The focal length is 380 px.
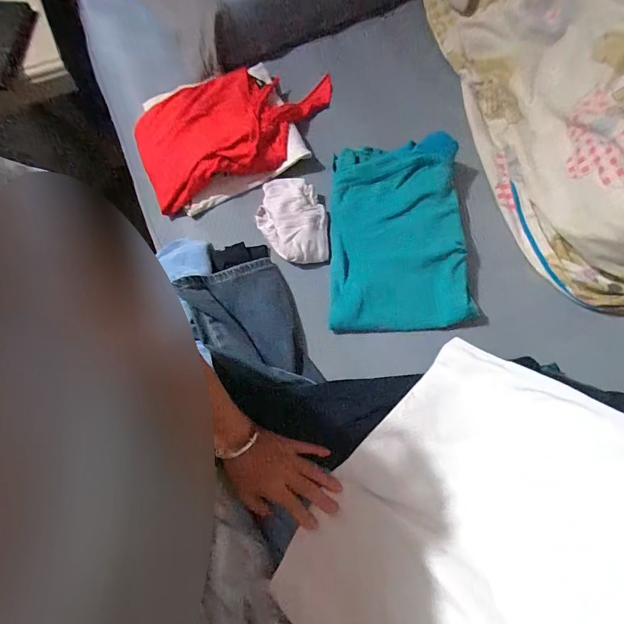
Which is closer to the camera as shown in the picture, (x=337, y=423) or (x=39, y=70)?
(x=337, y=423)

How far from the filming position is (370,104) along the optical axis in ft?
3.547

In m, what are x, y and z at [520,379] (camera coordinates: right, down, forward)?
(0.267, 0.086, 0.487)

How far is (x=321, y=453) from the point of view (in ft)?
1.638

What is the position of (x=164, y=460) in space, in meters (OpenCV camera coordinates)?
(-0.175, 0.177, 0.455)

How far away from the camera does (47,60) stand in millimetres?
733

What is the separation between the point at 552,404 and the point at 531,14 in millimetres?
662

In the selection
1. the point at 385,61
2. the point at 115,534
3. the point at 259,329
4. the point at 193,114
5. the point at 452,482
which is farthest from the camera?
the point at 385,61

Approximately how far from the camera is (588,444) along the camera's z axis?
0.430 m

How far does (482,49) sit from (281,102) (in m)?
0.387

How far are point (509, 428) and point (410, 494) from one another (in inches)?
5.80

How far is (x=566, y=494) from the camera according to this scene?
0.413m

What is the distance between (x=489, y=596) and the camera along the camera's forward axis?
0.380 m

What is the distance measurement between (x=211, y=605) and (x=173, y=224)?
544mm

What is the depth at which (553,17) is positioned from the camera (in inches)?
25.18

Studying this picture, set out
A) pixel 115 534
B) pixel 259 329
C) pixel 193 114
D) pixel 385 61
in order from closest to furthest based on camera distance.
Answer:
pixel 115 534 < pixel 259 329 < pixel 193 114 < pixel 385 61

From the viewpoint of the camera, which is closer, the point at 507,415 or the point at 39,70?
the point at 507,415

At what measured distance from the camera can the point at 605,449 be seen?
41.9cm

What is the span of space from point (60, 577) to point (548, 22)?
103.5 cm

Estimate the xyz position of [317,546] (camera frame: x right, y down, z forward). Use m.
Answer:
(0.007, 0.281, 0.456)

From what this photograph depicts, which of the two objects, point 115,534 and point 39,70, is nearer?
point 115,534

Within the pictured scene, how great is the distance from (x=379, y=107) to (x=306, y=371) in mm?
912

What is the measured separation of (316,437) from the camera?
0.506 m
